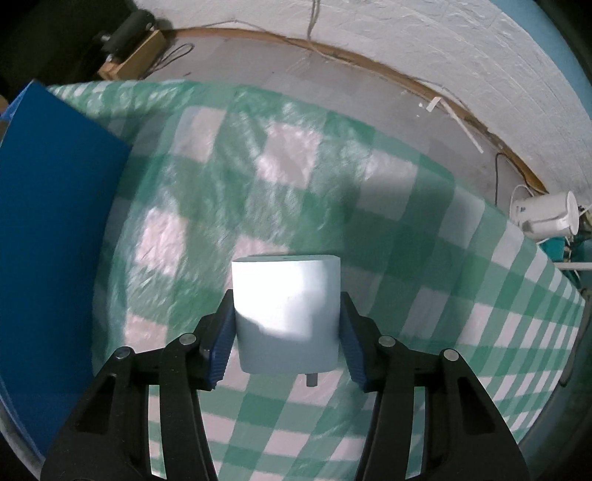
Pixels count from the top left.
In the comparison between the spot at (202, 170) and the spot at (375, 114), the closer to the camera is the spot at (202, 170).
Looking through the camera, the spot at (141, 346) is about 0.12 metres away.
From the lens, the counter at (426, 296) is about 0.13 metres away.
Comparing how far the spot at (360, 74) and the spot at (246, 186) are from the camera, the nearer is the spot at (246, 186).
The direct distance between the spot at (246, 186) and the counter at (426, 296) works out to 0.13 metres.
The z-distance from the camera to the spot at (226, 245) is 0.13 metres.
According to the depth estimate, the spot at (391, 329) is 0.13 metres from the camera.
